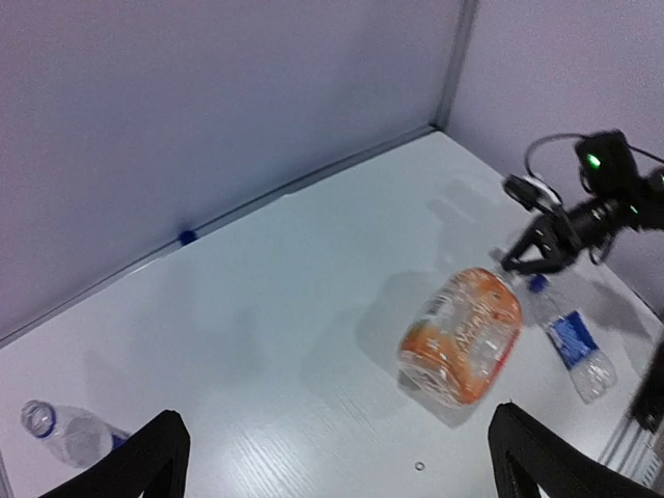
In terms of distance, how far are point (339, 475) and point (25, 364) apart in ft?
1.761

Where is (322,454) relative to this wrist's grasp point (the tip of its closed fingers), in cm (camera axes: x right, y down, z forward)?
(-0.4, 21.5, 30.0)

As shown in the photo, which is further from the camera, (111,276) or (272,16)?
(111,276)

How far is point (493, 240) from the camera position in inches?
24.28

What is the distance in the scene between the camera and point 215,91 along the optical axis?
46.1 cm

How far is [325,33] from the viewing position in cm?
49.6

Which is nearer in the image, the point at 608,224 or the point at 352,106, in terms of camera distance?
the point at 608,224

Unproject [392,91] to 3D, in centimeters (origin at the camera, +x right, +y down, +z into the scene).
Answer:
(14.0, -31.3, 68.1)

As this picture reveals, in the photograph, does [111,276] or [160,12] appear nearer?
[160,12]

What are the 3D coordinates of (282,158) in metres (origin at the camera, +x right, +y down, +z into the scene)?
(-0.077, -0.156, 0.635)

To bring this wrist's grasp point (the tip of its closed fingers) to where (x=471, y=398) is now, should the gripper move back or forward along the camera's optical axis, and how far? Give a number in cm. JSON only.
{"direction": "forward", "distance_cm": 25.8}

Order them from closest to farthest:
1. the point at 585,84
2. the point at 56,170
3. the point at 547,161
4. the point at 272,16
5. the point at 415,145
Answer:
the point at 56,170 < the point at 272,16 < the point at 585,84 < the point at 547,161 < the point at 415,145

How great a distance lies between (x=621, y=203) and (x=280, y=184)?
57.7 centimetres

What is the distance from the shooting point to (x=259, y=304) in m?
0.529

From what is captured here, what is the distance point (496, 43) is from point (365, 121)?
33.5 centimetres

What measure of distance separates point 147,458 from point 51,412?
0.237 meters

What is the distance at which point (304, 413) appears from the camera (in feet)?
1.407

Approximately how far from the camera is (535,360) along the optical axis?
46.7 cm

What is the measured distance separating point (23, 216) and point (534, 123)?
929 mm

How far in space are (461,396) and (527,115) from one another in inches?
23.21

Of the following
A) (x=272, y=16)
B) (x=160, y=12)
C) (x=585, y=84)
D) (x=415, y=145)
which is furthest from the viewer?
(x=415, y=145)

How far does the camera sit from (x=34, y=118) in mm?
316

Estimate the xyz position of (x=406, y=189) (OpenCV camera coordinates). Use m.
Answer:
(0.163, -0.108, 0.694)

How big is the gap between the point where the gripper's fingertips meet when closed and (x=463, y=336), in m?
0.303

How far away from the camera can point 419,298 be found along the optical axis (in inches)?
21.25

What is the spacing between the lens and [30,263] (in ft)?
1.405

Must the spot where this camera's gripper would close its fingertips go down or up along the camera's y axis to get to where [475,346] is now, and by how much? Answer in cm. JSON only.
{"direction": "down", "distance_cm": 6.0}
